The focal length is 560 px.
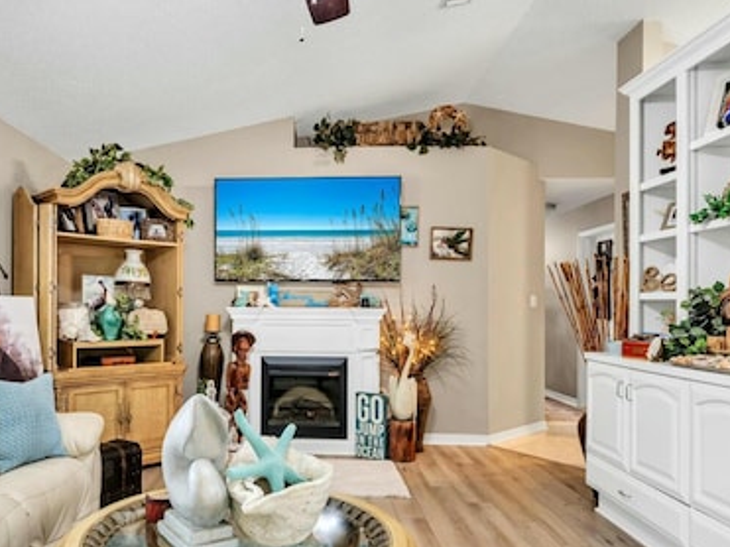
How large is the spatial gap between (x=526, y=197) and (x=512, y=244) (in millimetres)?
473

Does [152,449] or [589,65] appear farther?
[589,65]

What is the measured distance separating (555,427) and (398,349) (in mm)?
1891

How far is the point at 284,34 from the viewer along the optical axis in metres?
3.33

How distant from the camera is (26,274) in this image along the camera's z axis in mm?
3267

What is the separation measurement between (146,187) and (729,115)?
320cm

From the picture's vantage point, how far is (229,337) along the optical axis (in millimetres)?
4638

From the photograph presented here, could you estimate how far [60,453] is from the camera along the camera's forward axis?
2152 millimetres

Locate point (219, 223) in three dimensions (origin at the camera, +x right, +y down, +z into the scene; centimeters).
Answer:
(-125, -41, 466)

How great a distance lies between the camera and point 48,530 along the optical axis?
183 centimetres

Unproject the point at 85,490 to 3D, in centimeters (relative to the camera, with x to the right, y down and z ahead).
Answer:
(-118, 92, 217)

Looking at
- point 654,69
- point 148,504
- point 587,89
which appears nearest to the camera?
point 148,504

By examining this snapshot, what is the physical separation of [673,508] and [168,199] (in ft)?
10.9

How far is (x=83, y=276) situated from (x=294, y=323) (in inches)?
63.7

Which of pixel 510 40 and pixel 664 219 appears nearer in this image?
pixel 664 219

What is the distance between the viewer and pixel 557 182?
18.3 feet

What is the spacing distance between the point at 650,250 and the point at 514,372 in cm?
190

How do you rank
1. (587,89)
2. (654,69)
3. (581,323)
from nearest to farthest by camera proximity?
(654,69) → (587,89) → (581,323)

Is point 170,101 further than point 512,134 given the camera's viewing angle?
No

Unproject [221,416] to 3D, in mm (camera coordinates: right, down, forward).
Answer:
(-390, 385, 1442)

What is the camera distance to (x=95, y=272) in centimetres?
384

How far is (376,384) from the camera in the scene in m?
4.45

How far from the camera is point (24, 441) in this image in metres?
2.00
